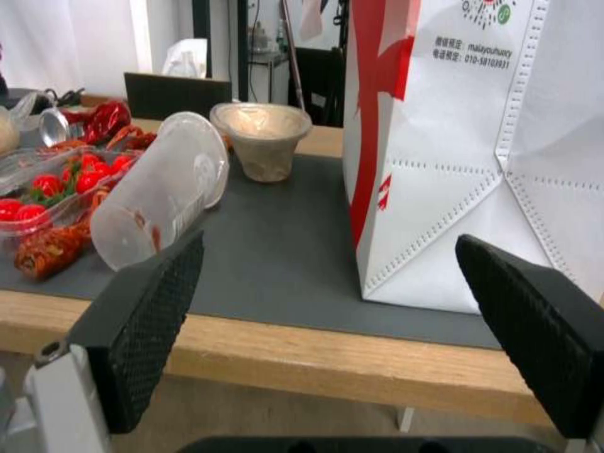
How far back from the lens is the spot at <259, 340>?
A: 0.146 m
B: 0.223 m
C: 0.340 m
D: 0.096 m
B: 0.223 m
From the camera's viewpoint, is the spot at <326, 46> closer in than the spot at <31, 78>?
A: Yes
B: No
B: No
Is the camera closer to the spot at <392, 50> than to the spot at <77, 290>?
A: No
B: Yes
B: Yes
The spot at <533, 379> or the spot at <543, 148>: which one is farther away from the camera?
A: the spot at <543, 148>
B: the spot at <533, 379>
A: the spot at <543, 148>
